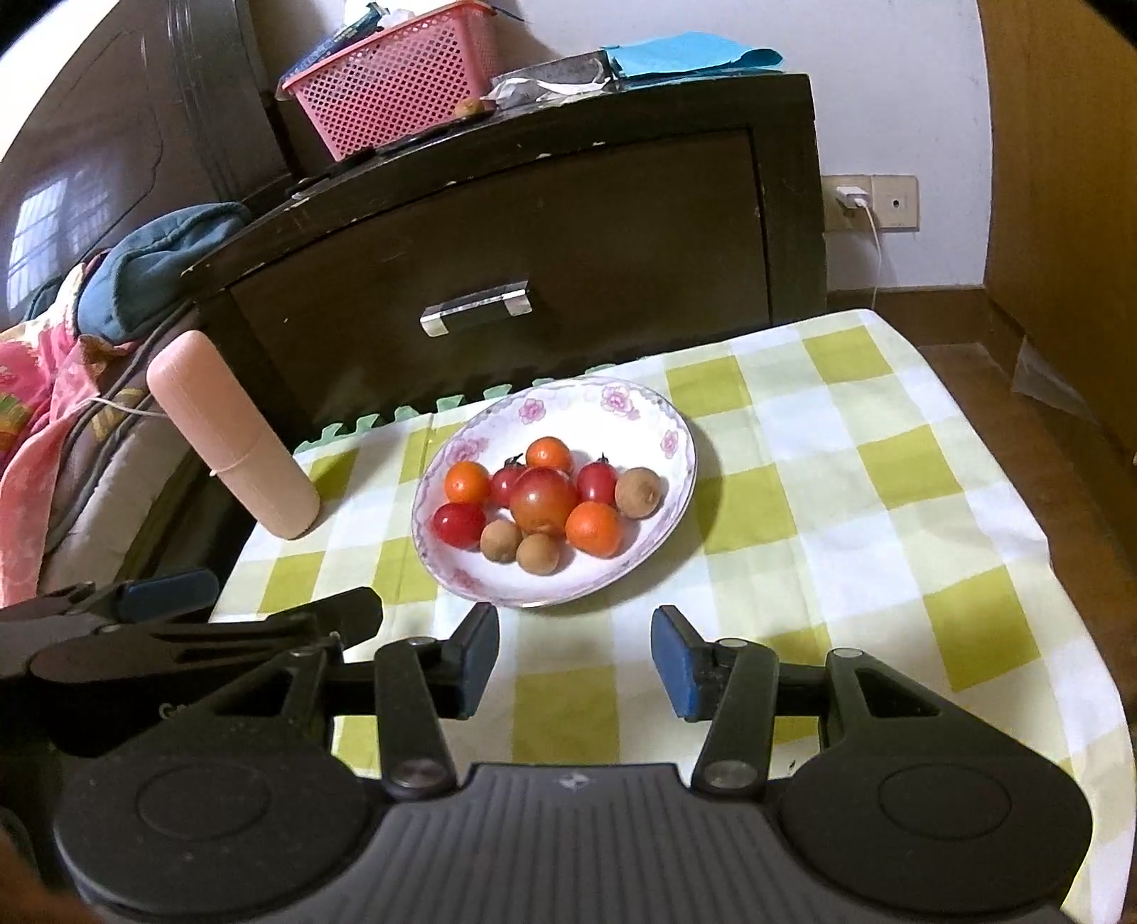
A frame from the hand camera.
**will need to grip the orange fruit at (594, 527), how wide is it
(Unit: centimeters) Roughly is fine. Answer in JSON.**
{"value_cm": 3}

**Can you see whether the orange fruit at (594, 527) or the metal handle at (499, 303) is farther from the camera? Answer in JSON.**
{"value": "metal handle"}

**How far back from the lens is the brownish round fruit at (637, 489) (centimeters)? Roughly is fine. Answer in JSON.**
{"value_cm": 30}

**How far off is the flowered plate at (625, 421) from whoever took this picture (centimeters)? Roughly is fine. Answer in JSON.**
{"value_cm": 35}

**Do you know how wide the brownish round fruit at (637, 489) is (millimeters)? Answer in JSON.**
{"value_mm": 26}

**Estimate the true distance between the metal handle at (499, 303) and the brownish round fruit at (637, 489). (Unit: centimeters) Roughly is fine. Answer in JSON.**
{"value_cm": 18}

